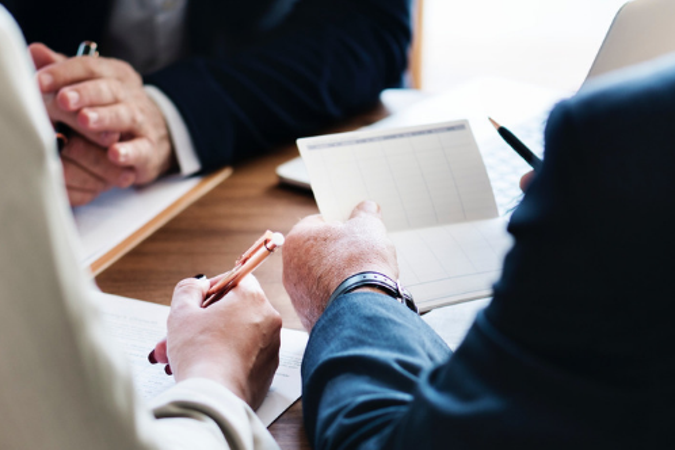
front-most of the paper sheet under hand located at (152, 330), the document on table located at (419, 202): The paper sheet under hand.
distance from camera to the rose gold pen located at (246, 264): 714 millimeters.
